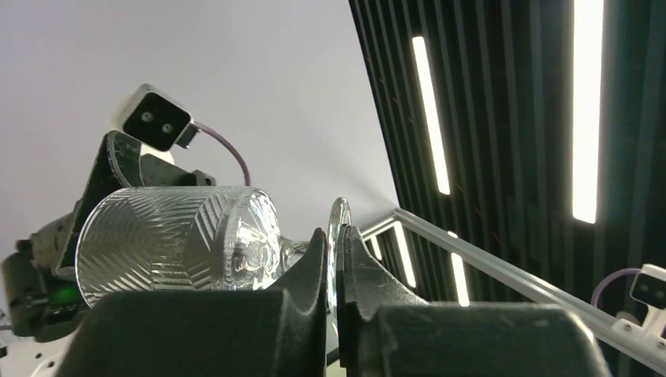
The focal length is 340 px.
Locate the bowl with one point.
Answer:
(170,244)

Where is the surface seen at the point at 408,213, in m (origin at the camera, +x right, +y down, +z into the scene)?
(0.200, 0.071, 0.981)

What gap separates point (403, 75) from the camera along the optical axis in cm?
250.6

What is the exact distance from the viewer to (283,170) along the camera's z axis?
84.1 cm

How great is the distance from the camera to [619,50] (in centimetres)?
130.9

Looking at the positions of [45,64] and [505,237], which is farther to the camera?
[505,237]

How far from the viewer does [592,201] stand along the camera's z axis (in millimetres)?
1578

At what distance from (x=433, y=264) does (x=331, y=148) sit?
2.612 m

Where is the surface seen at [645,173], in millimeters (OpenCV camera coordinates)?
(1245, -63, 1358)

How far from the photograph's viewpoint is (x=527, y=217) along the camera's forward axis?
6.631ft

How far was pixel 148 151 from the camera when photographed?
28.7 centimetres

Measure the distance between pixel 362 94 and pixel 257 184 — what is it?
352mm

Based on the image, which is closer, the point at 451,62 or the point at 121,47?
the point at 121,47

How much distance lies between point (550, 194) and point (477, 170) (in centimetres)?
49.4

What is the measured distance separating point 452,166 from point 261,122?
190.4 cm

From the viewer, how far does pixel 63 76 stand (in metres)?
0.628

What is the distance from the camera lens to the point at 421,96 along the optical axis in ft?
7.932

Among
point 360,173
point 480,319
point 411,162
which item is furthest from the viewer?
point 411,162
